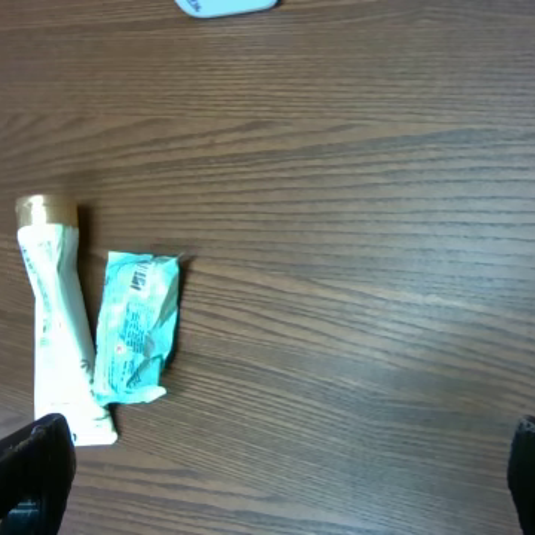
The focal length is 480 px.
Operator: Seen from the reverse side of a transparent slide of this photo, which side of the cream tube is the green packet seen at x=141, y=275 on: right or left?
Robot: left
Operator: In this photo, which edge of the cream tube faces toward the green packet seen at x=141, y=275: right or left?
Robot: right
